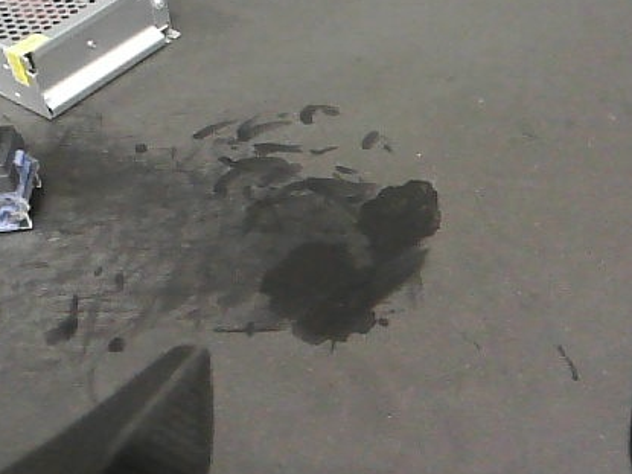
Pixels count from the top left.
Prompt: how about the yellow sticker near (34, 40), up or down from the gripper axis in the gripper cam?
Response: up

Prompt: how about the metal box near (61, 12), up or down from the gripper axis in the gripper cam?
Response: up

